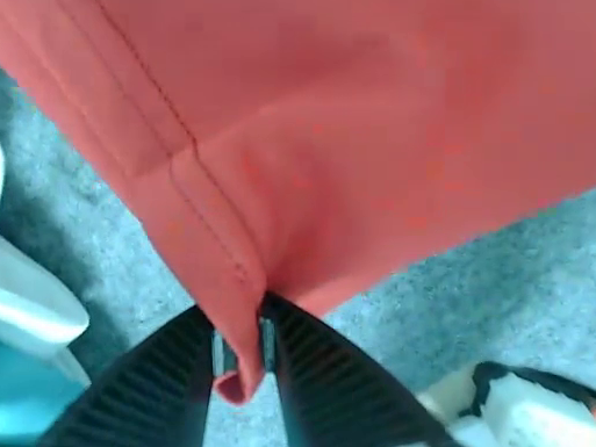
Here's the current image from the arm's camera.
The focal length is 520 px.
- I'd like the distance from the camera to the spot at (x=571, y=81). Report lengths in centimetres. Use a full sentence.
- The spot at (x=571, y=81) lies at roughly 14.7 centimetres from the camera.
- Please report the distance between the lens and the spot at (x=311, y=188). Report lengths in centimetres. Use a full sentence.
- In this image, the depth of the spot at (x=311, y=188) is roughly 14.8 centimetres.
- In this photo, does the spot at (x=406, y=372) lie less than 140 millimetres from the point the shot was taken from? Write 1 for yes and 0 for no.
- 0
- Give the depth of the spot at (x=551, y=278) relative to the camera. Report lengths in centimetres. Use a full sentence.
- Along the camera's viewing axis, the spot at (x=551, y=278) is 19.9 centimetres out.
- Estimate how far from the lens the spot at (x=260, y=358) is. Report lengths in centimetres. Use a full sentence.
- The distance from the camera to the spot at (x=260, y=358) is 12.6 centimetres.
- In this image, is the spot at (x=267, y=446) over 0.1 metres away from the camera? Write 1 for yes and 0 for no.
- 1
